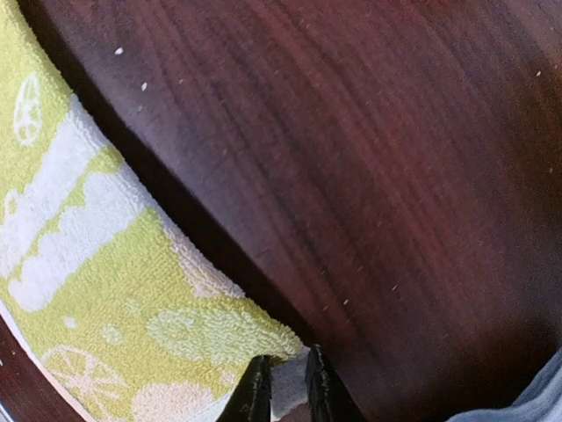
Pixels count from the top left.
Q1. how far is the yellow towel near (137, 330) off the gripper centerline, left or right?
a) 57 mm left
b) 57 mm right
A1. a

